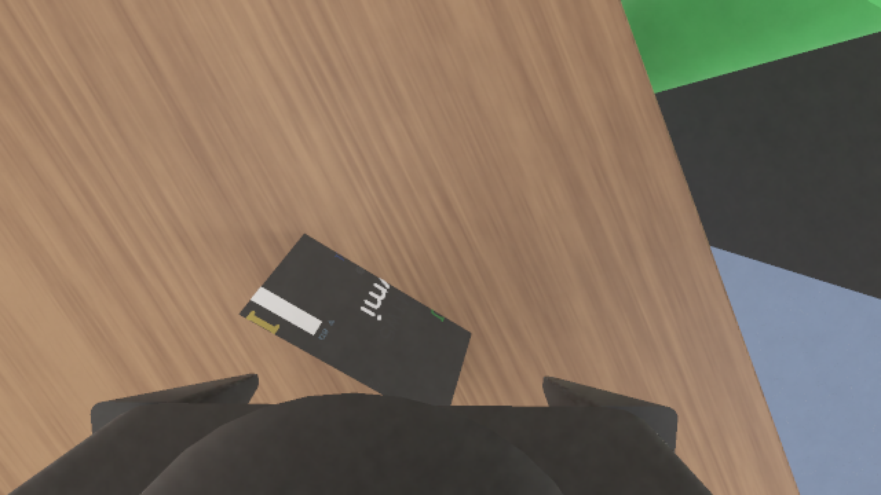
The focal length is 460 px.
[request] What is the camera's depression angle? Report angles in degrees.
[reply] Around 79°.
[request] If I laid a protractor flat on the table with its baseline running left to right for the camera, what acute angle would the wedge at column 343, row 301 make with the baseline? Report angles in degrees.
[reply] Around 33°.
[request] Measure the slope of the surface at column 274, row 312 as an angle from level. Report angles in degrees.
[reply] Around 56°.
